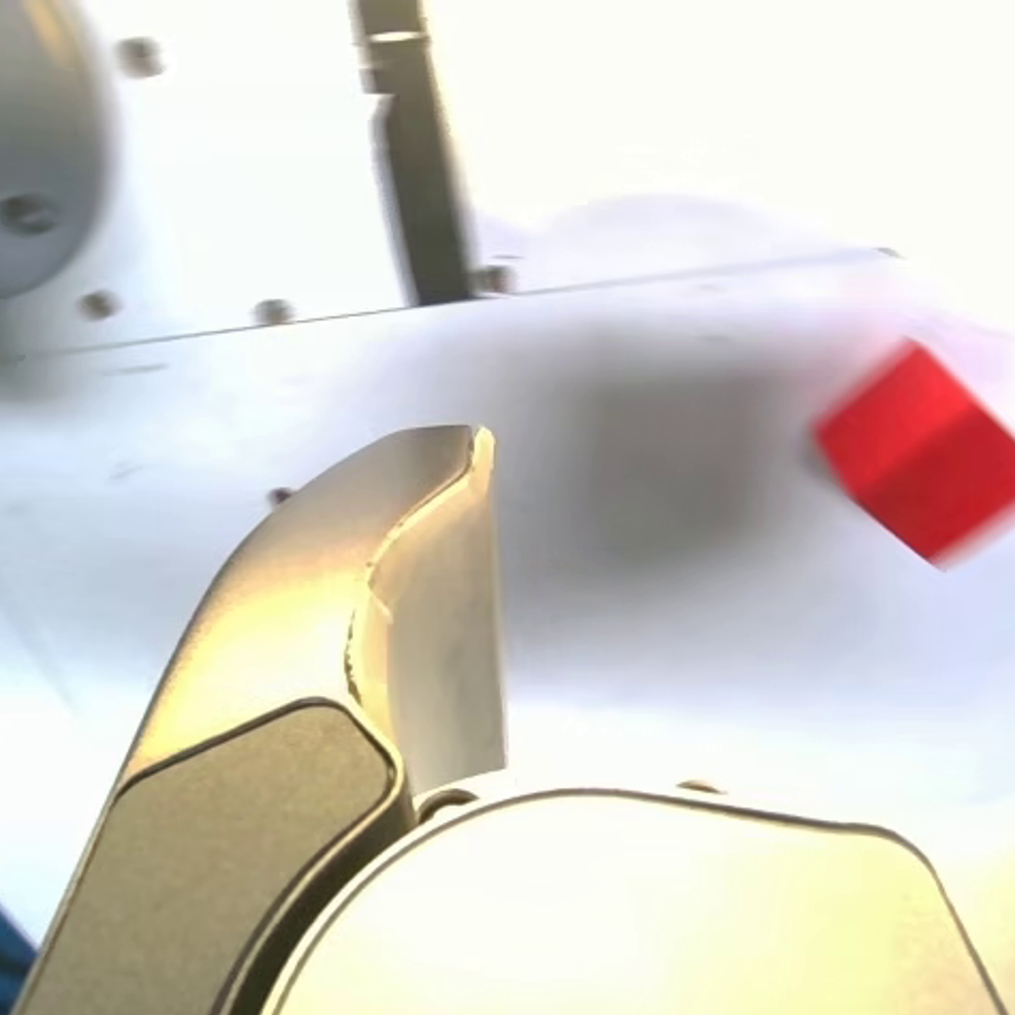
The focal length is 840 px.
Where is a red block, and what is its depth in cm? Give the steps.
Pixel: (919, 454)
Edges: (859, 391), (988, 523)
Size in the image = sqrt((988 - 859)^2 + (523 - 391)^2) = 185 px
Actual size ≈ 5.1 cm
Distance from the camera = focal length * actual size / size in the image = 840 * 5.1 / 185 = 23.2 cm
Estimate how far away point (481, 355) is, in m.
0.252
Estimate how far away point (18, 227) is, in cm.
21.3
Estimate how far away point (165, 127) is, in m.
0.214
